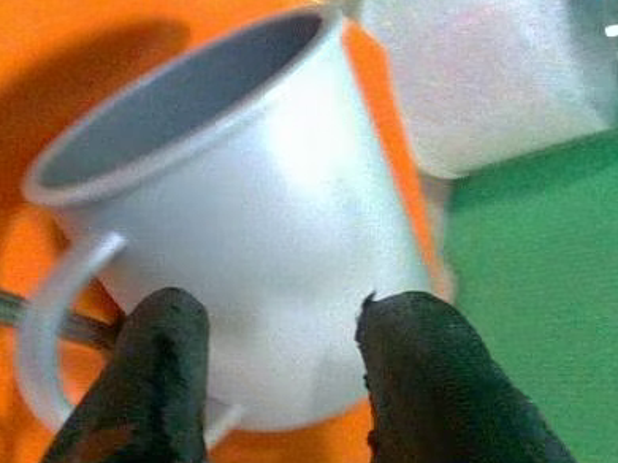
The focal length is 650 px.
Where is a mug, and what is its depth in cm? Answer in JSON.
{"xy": [243, 238], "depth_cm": 12.8}
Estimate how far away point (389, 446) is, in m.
0.075
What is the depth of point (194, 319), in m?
0.100
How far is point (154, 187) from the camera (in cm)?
11.9
